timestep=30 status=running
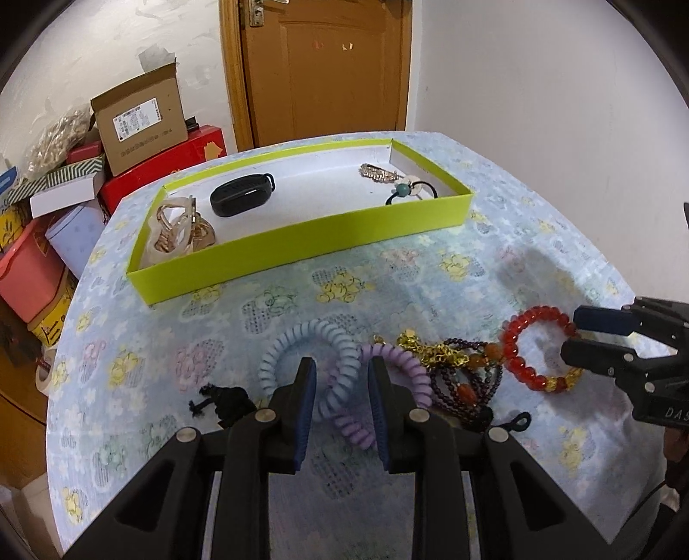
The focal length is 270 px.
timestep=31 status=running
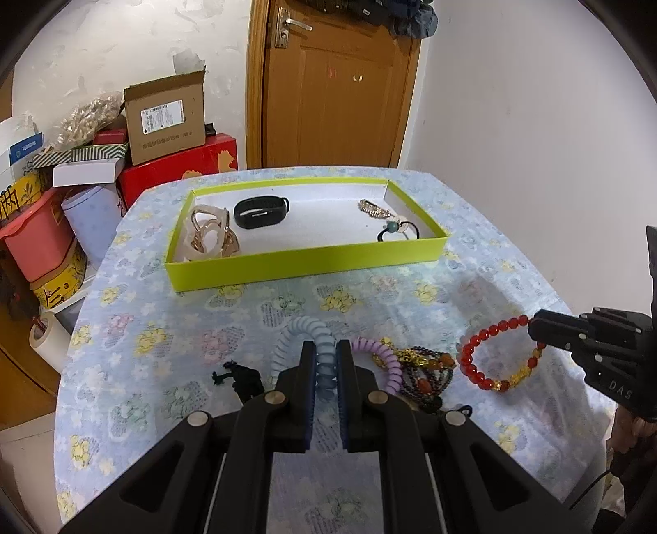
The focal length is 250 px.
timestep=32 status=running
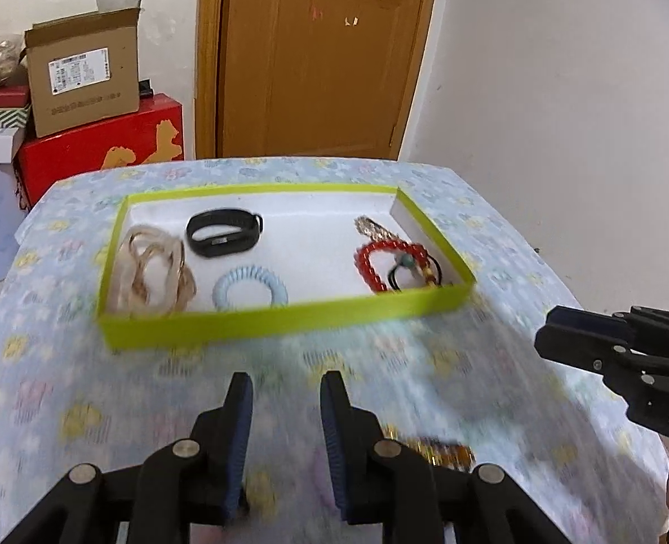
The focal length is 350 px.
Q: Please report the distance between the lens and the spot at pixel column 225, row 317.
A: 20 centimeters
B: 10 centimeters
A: A: 20 centimeters
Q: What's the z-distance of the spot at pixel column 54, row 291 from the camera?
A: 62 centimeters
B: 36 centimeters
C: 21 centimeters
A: C: 21 centimeters
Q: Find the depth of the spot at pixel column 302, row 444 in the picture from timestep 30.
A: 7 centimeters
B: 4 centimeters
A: A: 7 centimeters
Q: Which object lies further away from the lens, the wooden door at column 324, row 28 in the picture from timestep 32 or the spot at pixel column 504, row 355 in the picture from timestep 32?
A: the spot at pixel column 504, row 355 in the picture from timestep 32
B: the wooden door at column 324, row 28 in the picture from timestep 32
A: B: the wooden door at column 324, row 28 in the picture from timestep 32
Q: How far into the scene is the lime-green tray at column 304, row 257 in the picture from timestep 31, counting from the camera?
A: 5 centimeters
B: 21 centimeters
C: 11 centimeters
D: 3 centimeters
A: B: 21 centimeters
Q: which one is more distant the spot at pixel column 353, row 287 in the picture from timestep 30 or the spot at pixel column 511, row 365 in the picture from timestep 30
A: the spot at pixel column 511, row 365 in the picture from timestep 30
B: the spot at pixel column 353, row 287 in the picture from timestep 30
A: B: the spot at pixel column 353, row 287 in the picture from timestep 30
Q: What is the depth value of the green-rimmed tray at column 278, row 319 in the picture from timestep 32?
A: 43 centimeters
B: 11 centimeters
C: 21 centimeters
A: C: 21 centimeters
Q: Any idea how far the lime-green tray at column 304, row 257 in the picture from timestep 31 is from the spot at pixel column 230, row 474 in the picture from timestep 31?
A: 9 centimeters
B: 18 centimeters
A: B: 18 centimeters
